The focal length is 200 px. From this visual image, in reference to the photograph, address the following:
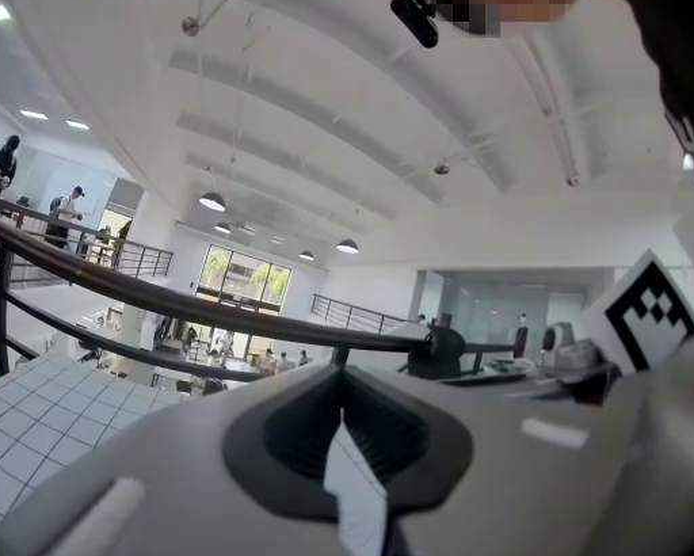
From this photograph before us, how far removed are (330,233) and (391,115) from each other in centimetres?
420.9

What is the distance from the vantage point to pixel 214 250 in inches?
205.32

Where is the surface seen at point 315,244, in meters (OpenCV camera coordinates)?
(-1.007, -1.053, 6.342)

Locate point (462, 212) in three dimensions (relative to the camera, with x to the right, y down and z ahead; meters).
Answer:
(2.480, -1.365, 3.909)

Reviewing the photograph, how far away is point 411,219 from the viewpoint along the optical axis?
486.3 centimetres

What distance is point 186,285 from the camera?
4.980 metres

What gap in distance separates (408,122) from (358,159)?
4.096 ft

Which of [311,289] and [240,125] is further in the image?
[311,289]

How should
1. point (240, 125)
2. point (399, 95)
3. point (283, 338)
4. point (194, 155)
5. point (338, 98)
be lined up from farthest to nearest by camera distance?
point (194, 155) → point (240, 125) → point (338, 98) → point (399, 95) → point (283, 338)

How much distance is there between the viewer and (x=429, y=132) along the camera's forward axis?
2.507 meters

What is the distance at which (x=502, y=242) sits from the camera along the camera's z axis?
3267 mm

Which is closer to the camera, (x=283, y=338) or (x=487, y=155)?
(x=283, y=338)

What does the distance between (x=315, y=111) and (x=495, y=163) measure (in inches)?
118.03

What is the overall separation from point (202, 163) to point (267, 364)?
17.999 feet

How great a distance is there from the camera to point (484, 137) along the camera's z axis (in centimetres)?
221.1

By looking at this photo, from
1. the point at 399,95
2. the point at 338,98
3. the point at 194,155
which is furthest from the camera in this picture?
the point at 194,155

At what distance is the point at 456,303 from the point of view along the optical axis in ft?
15.984

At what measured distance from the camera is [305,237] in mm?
6250

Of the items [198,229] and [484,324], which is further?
[198,229]

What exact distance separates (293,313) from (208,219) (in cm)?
386.5

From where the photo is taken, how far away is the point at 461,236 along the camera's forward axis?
3.868 meters

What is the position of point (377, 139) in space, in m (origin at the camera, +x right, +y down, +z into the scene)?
(0.533, -2.301, 2.948)

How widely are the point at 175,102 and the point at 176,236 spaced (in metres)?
3.751
